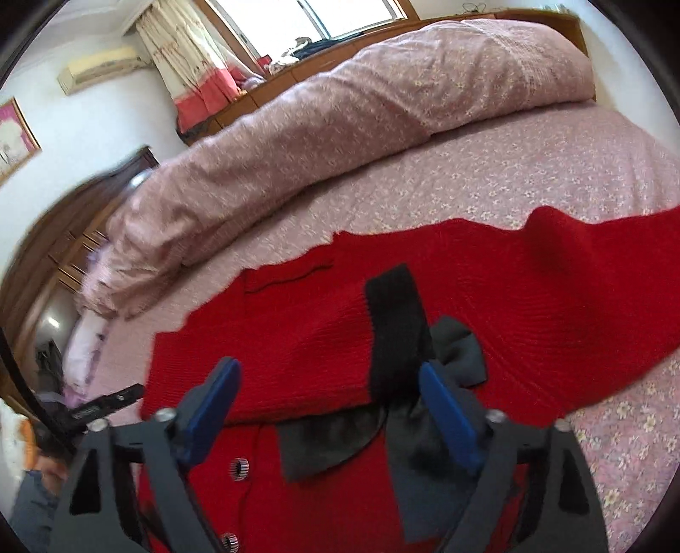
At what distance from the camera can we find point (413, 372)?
0.466 ft

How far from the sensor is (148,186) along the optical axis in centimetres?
48.3

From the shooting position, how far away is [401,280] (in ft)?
0.619

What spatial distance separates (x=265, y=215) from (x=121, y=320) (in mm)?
610

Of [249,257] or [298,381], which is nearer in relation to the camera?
[298,381]

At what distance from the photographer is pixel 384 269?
22.5 centimetres

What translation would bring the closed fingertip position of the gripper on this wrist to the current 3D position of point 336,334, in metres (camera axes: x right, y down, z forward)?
(0.005, -0.004, 0.062)

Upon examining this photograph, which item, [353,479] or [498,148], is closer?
[353,479]

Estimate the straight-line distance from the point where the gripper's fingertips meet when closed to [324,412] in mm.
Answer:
59

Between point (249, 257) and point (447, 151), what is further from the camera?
point (249, 257)

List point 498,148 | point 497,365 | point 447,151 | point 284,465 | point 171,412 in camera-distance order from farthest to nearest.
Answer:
point 447,151, point 498,148, point 284,465, point 497,365, point 171,412

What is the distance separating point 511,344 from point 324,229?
0.254m

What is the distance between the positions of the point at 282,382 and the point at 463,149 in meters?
0.357

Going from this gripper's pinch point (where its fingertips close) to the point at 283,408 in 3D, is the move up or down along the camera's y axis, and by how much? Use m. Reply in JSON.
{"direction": "down", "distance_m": 0.049}

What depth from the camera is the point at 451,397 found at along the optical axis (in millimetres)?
79

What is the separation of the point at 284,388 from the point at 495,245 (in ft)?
0.658

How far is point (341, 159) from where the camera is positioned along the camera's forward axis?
0.349 m

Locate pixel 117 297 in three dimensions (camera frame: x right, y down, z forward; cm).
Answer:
(-54.3, 1.6, 51.0)

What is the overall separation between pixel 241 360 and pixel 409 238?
0.662 ft

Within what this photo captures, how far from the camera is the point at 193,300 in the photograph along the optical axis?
15.75 inches

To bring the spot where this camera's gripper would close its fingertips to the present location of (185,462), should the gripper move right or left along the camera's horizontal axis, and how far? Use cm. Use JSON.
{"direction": "left", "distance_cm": 4.4}

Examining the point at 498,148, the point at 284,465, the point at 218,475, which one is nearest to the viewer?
the point at 284,465

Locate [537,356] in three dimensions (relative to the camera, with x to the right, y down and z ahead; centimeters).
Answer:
(12.2, 3.8, 11.3)

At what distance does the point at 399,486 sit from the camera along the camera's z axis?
0.112 m

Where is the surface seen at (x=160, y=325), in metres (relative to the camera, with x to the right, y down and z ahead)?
(-0.327, 0.066, 0.427)

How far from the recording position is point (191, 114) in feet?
5.500

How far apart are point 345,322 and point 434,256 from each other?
92mm
